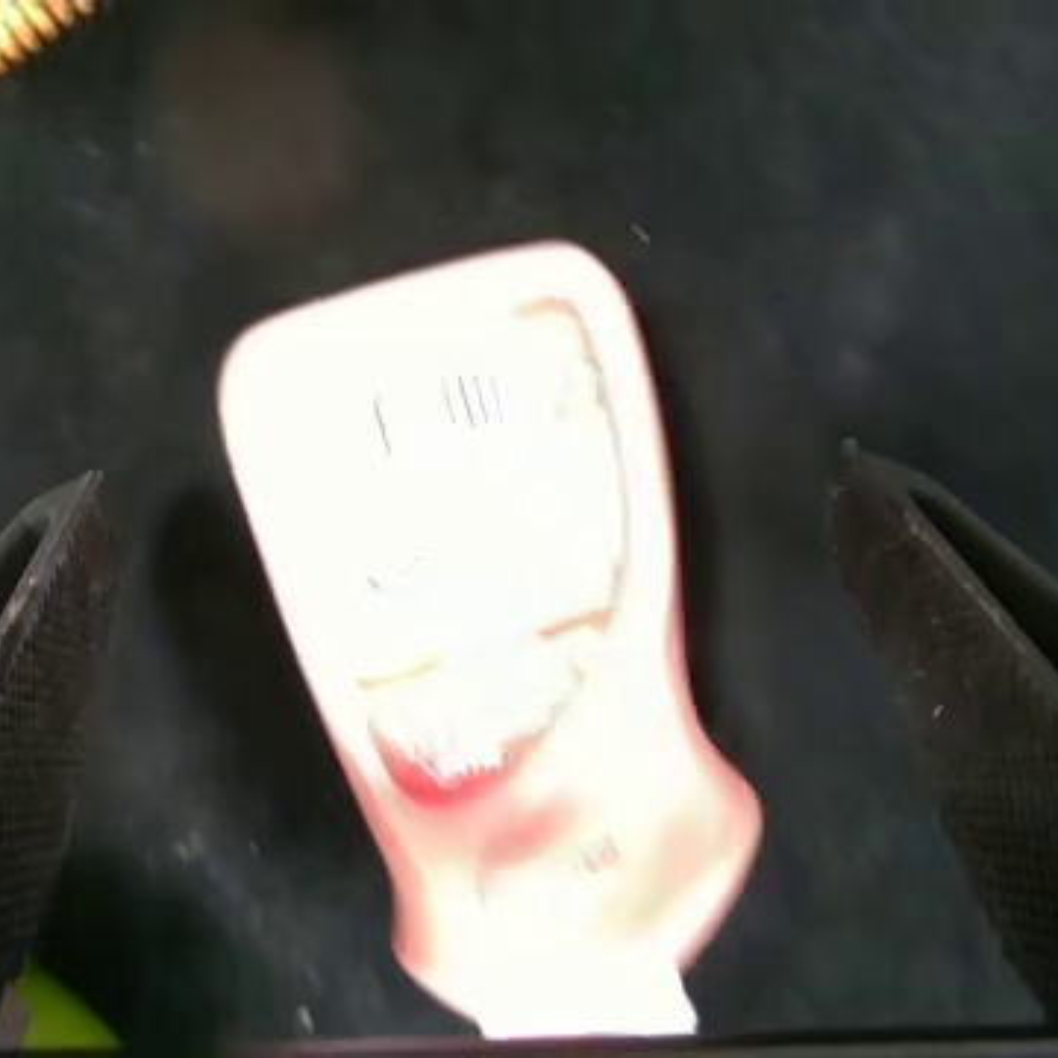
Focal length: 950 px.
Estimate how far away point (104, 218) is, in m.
0.14
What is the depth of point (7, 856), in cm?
8.7
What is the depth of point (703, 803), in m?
0.12
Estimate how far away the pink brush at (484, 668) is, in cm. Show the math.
Real size ≈ 4.7 cm
Edges: (322, 710), (681, 619)
Size in pixels = √((681 − 322)² + (710 − 619)²) = 370 px
Depth = focal length × real size / size in pixels = 950 × 4.7 / 370 = 12.1 cm
